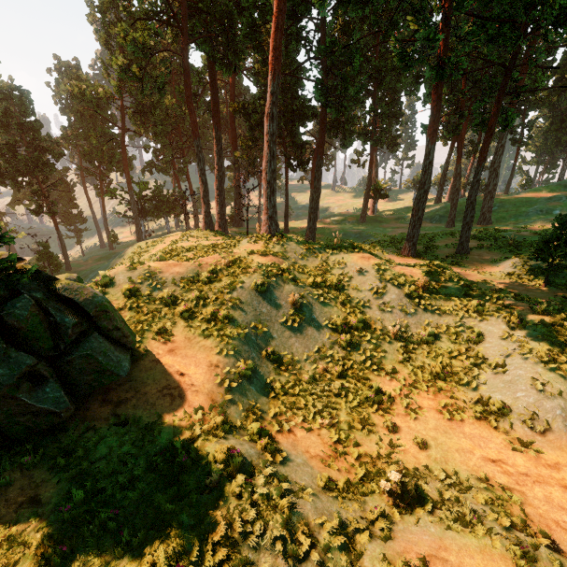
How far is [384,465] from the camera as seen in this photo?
24.5 feet

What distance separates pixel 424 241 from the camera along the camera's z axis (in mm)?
27303

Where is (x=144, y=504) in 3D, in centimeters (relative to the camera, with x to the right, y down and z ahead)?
(-269, 428, 574)

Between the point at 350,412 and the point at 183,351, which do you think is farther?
the point at 183,351

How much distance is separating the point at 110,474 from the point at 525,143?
80849 millimetres

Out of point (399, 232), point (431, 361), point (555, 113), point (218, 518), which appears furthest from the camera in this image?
point (555, 113)

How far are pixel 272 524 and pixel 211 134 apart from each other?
72949 mm

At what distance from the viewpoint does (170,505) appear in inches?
219

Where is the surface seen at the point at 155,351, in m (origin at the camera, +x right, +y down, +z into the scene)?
(-4.19, 2.24, 9.76)

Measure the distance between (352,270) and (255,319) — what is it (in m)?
5.87

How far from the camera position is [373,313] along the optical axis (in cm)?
1298

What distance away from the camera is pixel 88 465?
20.9ft

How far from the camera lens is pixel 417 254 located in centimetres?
2227

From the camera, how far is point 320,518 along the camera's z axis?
527 cm

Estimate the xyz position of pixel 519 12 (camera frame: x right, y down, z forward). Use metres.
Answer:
(11.89, -13.62, 15.19)

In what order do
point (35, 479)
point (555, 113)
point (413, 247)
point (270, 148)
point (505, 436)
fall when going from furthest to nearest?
point (555, 113)
point (413, 247)
point (270, 148)
point (505, 436)
point (35, 479)

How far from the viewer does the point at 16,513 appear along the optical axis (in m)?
5.52

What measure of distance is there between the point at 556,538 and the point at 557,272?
49.5 ft

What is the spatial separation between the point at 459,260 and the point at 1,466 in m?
24.0

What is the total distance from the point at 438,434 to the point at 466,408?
5.03 feet

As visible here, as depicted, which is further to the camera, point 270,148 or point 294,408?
point 270,148

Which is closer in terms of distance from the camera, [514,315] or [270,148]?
[514,315]

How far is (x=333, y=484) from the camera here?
6538 millimetres
